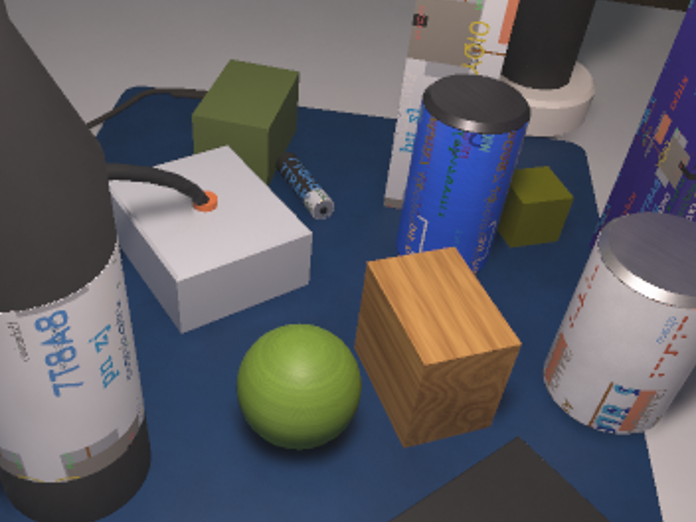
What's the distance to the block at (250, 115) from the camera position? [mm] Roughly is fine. 567
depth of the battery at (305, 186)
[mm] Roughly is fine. 567
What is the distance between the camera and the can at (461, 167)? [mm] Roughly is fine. 466
